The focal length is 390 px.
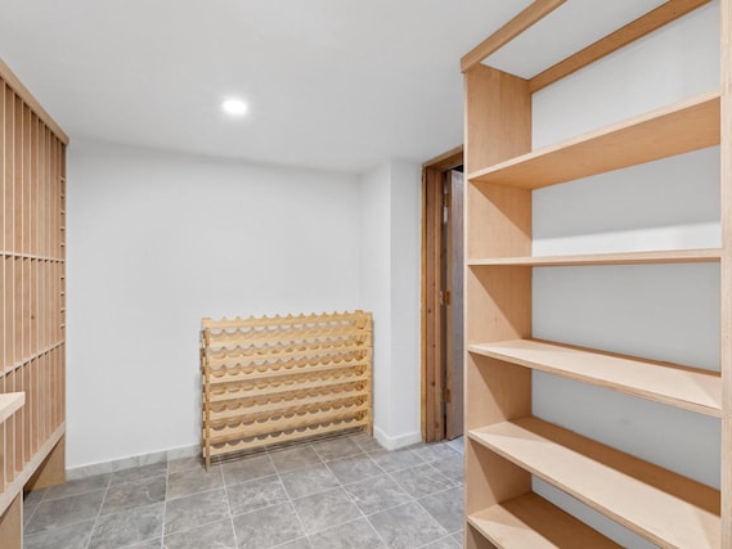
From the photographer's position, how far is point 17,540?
1.49 m

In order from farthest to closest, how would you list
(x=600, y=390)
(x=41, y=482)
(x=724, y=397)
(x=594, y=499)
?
1. (x=41, y=482)
2. (x=600, y=390)
3. (x=594, y=499)
4. (x=724, y=397)

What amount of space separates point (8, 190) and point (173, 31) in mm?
1113

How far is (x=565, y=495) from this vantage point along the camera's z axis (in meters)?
1.54

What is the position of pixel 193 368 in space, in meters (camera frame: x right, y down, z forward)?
(-1.28, 0.70, 2.89)

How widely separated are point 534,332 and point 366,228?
1.96 m

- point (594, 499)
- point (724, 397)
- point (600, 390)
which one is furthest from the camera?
point (600, 390)

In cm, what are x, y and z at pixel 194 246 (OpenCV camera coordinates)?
(-128, -21, 290)

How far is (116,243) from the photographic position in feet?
8.78

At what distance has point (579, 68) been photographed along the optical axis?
1.51 metres

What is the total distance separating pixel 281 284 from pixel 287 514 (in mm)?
1630

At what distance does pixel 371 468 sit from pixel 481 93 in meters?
2.40

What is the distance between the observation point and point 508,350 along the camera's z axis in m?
1.48

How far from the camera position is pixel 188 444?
9.40 ft

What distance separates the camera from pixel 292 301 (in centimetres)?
321

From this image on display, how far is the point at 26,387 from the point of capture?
77.2 inches

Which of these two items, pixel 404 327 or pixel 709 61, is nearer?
pixel 709 61

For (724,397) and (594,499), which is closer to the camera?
(724,397)

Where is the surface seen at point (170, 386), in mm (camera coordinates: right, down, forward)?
(-1422, 815, 2825)

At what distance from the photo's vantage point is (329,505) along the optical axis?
2267 mm

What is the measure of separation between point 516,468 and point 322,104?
196 cm

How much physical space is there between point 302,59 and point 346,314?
203cm

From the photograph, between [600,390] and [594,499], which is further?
[600,390]
